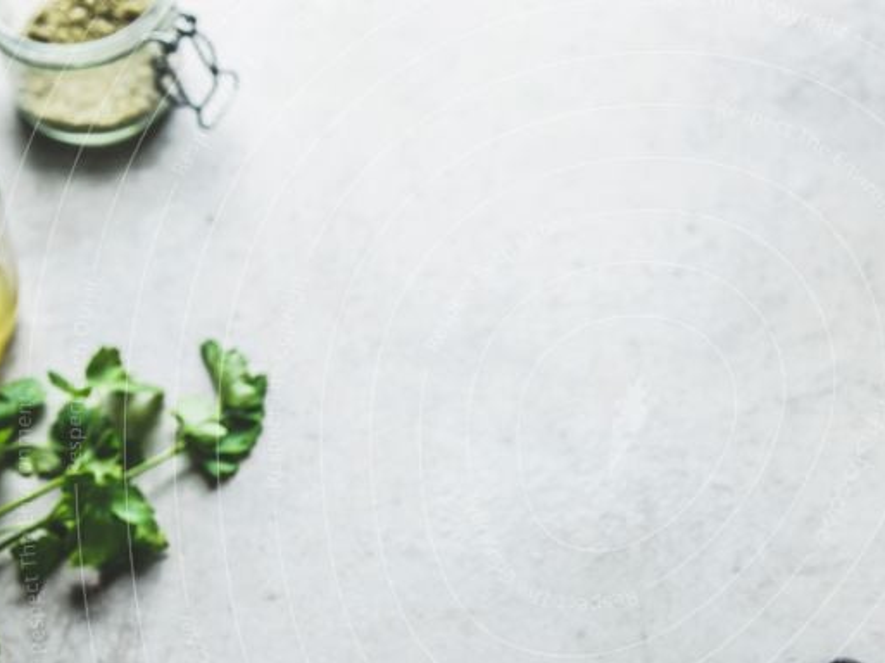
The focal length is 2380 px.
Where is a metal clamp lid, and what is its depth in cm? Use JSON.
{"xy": [206, 61], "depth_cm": 149.0}
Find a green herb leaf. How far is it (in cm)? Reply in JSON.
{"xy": [225, 413], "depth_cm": 137.5}
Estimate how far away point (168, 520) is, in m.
1.359
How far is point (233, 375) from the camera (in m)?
1.382
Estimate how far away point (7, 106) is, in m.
1.497
